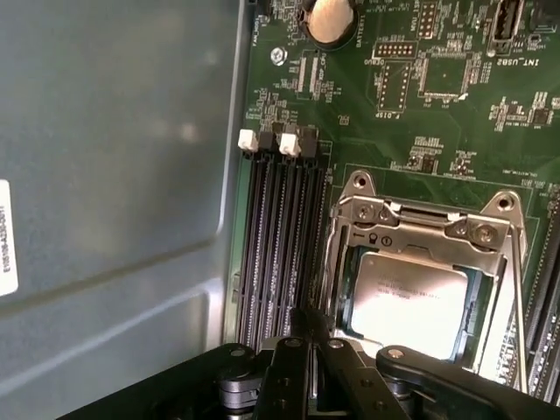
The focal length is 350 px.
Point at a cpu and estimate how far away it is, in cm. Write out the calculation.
Location: (410, 297)
Opposite edges: (353, 292), (463, 317)
Apparent size = √((463 - 353)² + (317 - 292)²) = 113 px
Physical size ≈ 4.4 cm
Depth = focal length · physical size / apparent size = 350 · 4.4 / 113 = 13.6 cm
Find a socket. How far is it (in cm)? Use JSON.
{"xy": [420, 263], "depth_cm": 13.8}
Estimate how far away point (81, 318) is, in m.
0.111
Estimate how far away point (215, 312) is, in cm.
18.8
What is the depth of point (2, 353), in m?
0.091
